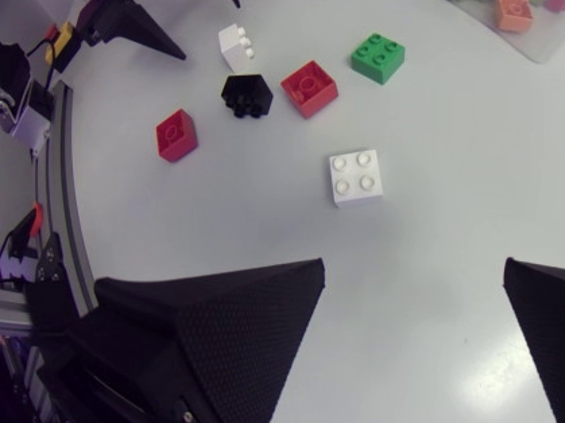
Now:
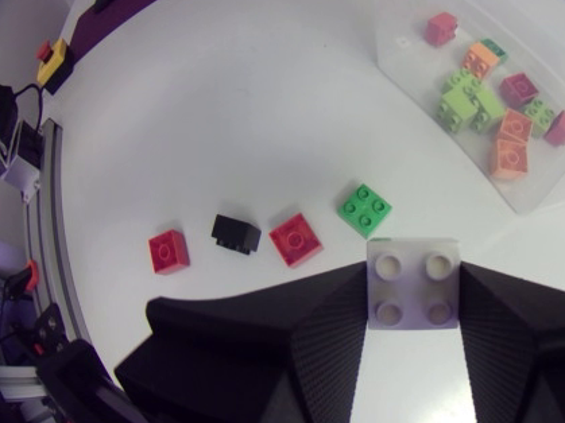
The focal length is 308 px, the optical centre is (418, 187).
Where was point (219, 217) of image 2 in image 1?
[230, 79]
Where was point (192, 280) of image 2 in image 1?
[199, 163]
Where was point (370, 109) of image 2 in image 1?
out of view
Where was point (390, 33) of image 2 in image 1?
out of view
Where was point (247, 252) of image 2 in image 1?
[258, 116]
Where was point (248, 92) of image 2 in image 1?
out of view
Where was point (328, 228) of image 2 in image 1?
[342, 81]
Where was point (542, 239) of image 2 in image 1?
[563, 85]
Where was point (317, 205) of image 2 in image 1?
[330, 64]
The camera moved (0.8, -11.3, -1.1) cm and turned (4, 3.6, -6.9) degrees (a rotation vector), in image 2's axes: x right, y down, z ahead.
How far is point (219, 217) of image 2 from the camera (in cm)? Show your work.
Same point in image 1: (230, 79)
Lens distortion: too large to triangulate
Estimated depth ≈ 20.5 cm
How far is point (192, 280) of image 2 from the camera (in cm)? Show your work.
Same point in image 1: (199, 163)
Lens distortion: too large to triangulate
Estimated depth ≈ 20.8 cm
